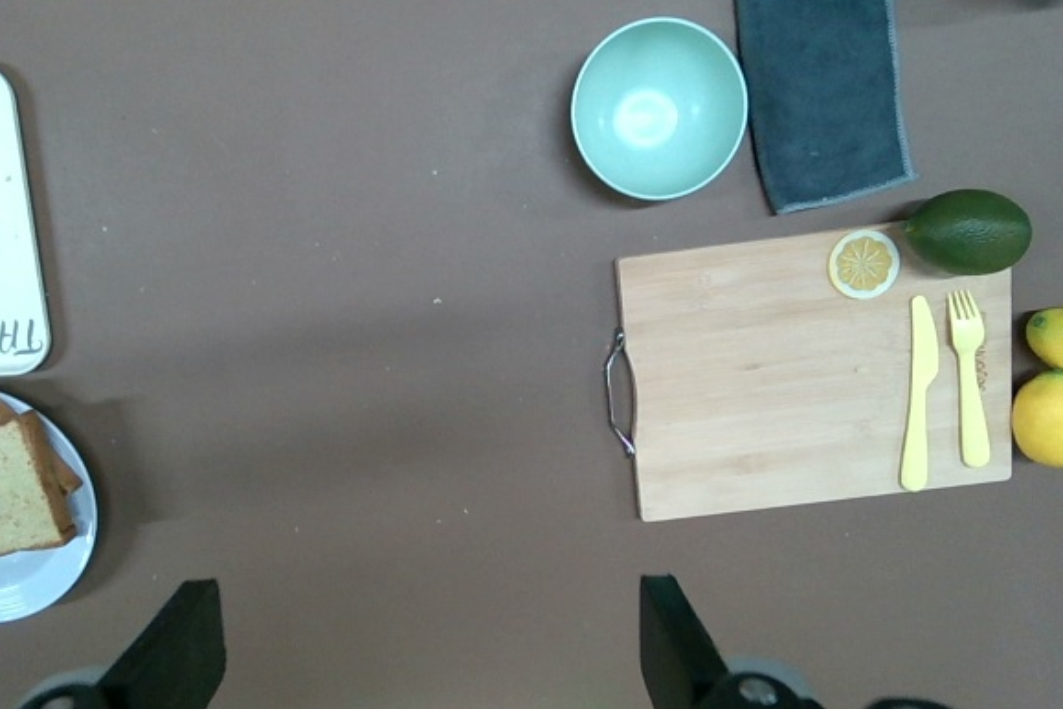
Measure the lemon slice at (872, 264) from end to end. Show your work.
True size ≈ 5.9 cm
Opposite edges: (828, 264), (898, 264)
Size in pixels = 898 - 828 = 70 px
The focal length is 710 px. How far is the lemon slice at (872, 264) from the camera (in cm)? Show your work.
Depth = focal length · true size / size in pixels = 710 · 5.9 / 70 = 59.8 cm
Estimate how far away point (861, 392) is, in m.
0.613
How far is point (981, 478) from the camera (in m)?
0.625
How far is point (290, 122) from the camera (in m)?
0.586
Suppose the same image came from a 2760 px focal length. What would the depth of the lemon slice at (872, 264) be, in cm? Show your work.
Depth = focal length · true size / size in pixels = 2760 · 5.9 / 70 = 232.6 cm
